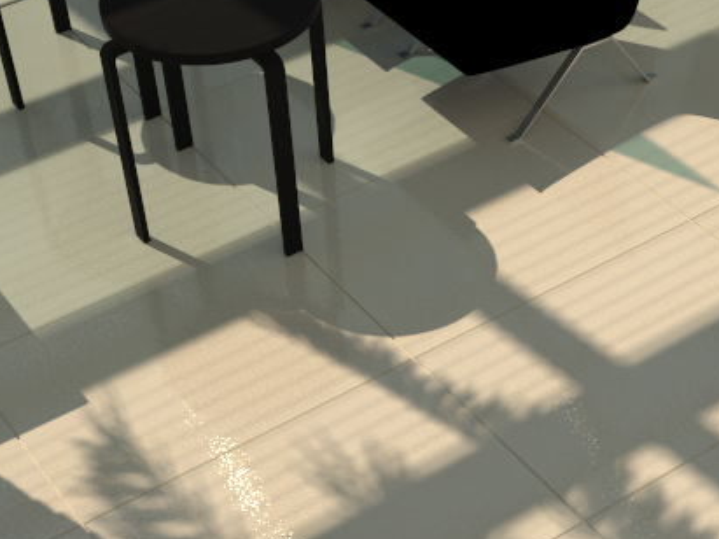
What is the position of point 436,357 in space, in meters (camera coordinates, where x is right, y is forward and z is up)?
(0.24, 4.69, -0.27)

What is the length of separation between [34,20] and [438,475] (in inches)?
116

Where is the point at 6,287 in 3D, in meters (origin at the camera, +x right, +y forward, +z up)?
(-1.15, 5.05, -0.07)

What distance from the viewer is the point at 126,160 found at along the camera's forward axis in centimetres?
498

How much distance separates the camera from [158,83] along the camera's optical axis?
5.92 metres

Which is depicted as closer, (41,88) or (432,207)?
(432,207)

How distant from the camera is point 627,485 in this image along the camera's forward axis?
4.25 m

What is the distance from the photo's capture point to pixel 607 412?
447 cm

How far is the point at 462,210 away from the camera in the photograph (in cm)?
524

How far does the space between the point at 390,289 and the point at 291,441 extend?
73 centimetres

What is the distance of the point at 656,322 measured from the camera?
4.76m

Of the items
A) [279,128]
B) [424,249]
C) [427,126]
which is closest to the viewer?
[279,128]

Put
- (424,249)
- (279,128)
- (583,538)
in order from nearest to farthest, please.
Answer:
(583,538)
(279,128)
(424,249)

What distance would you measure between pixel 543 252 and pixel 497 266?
0.17m

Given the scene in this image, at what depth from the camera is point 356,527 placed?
4177 mm

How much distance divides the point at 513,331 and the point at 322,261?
706 millimetres

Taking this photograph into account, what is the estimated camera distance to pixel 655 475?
4.27 metres

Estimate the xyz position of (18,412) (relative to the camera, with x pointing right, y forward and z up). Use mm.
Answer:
(-1021, 4598, -431)

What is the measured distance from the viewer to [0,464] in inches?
175

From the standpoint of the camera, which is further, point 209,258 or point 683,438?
point 209,258

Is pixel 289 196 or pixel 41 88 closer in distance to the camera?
pixel 289 196

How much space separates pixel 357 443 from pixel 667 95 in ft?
6.75

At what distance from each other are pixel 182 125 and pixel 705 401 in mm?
2144
